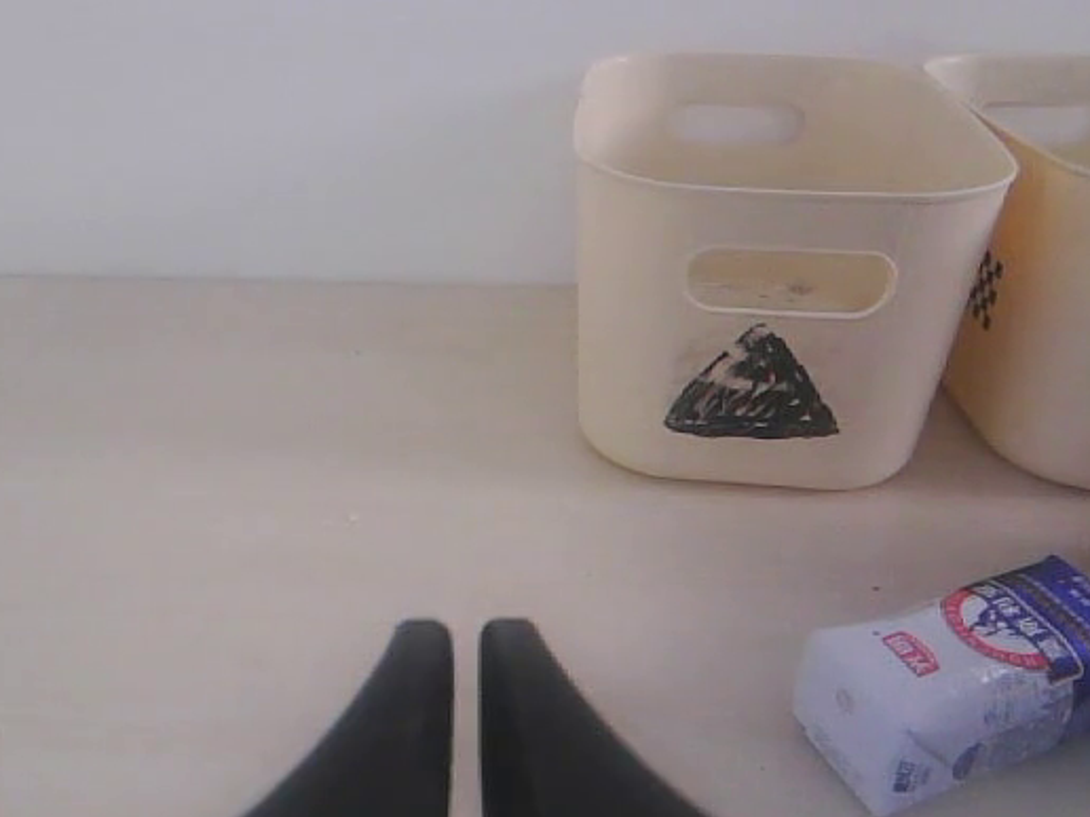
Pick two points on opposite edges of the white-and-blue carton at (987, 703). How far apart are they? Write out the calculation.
True span: about 5.6 cm
Opposite edges: (945, 598), (1012, 765)
Span in the image = sqrt((1012 - 945)^2 + (765 - 598)^2) = 180 px
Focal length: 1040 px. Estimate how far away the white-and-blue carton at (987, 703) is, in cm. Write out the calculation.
Depth = focal length * true span / span in the image = 1040 * 5.6 / 180 = 32.4 cm
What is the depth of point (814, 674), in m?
0.345
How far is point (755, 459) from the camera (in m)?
0.480
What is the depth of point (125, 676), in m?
0.386
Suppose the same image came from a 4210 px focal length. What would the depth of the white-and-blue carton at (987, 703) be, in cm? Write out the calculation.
Depth = focal length * true span / span in the image = 4210 * 5.6 / 180 = 131.0 cm
